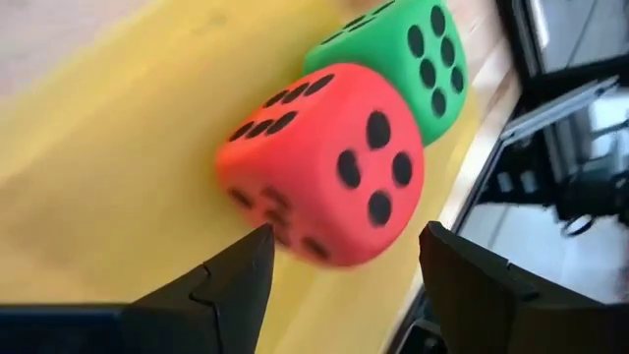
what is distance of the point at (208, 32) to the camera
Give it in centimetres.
17.9 centimetres

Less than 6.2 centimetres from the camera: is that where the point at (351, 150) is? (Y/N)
N

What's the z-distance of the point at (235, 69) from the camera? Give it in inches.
7.5 inches

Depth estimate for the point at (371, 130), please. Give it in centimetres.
14.2 centimetres

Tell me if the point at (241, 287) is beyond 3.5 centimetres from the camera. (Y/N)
Y

